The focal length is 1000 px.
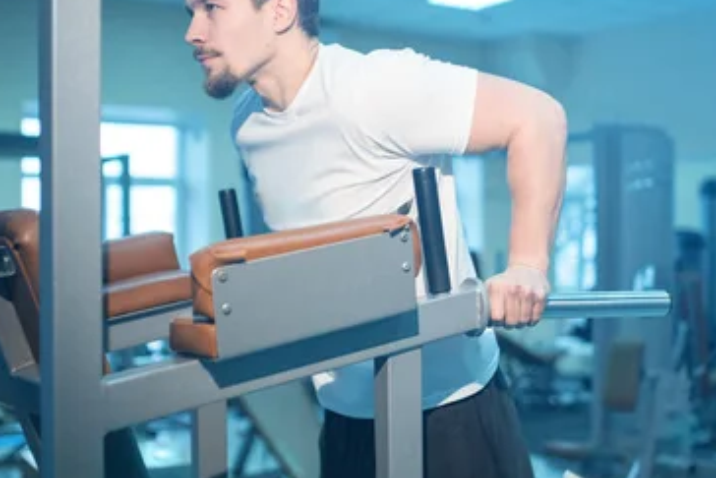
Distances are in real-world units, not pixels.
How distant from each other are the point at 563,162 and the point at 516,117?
8 cm

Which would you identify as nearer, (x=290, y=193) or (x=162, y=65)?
(x=290, y=193)

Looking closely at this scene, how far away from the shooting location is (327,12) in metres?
2.50

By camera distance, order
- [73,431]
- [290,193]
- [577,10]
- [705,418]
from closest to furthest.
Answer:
1. [73,431]
2. [290,193]
3. [705,418]
4. [577,10]

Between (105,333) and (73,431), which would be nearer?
(73,431)

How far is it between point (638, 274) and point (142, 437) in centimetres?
239

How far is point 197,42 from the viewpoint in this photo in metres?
1.24

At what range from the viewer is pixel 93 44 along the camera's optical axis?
911 millimetres

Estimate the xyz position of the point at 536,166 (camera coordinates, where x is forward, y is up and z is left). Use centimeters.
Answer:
(124, 9, -22)

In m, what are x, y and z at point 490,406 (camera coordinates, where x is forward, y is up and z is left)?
(1.38, -0.23, -0.18)

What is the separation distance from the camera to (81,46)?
2.96ft

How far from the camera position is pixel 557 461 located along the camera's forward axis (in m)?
4.36

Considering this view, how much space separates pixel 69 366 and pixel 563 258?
4.77 m

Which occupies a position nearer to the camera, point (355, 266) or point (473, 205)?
point (355, 266)

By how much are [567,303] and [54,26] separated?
0.65 meters

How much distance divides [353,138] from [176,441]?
2.52 meters

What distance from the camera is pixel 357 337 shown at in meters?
1.04

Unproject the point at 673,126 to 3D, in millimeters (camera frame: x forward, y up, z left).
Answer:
(7341, 821, -2315)

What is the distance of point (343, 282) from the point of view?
3.22ft

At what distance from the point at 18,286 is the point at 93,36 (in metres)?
0.28

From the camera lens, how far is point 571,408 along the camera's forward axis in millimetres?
6600

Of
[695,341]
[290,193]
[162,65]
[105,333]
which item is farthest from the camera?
[695,341]

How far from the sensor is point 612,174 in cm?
462
